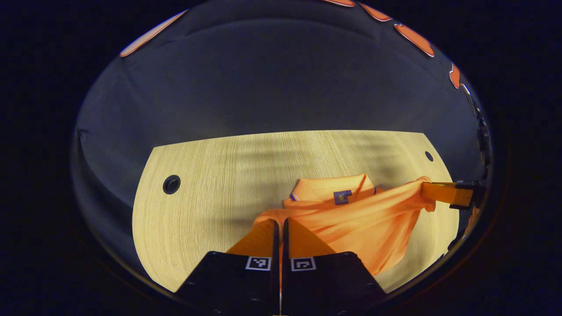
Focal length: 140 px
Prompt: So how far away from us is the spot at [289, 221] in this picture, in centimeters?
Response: About 13.4 cm

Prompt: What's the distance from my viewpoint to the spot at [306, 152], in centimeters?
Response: About 34.8 cm

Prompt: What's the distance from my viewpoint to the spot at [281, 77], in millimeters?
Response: About 239 mm

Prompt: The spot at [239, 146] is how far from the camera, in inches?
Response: About 14.2 in

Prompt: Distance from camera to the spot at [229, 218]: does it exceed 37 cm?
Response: No

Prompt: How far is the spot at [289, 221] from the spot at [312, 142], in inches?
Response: About 10.9 in

